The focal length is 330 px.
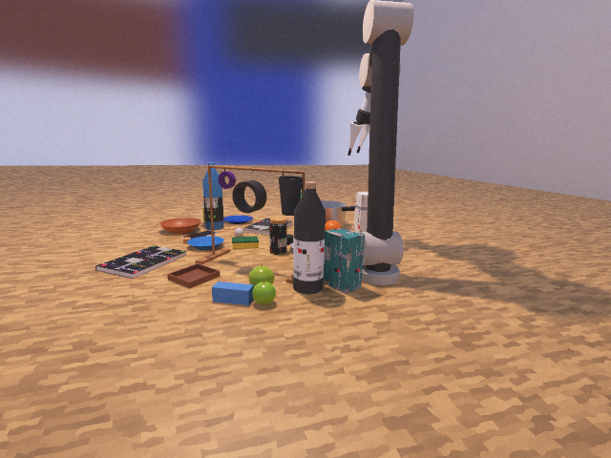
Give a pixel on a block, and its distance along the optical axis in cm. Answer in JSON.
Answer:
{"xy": [232, 293], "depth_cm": 87.2}

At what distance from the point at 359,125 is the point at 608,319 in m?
0.915

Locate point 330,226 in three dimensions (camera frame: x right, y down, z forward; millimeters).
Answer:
(111, -10, 1466)

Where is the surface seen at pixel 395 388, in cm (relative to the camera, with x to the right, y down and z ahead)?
(15.9, 28.2, 58.9)

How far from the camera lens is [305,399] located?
1.838 ft

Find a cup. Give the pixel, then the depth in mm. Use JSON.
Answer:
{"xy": [289, 194], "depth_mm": 985}

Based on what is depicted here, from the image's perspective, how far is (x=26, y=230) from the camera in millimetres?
1515

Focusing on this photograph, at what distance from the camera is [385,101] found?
0.949 m

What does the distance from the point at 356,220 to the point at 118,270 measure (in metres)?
0.934

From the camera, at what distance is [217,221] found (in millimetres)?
1578

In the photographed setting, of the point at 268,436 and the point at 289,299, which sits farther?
the point at 289,299

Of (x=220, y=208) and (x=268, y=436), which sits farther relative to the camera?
(x=220, y=208)

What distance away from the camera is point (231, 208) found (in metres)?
2.088

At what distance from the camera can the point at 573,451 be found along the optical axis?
0.474m

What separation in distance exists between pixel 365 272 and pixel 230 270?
0.438 metres

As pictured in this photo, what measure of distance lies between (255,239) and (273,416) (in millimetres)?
864

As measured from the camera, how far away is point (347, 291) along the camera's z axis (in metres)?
0.954

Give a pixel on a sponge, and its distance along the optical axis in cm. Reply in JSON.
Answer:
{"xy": [244, 242], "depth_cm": 132.0}

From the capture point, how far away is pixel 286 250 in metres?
1.284

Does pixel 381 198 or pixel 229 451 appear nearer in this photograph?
pixel 229 451
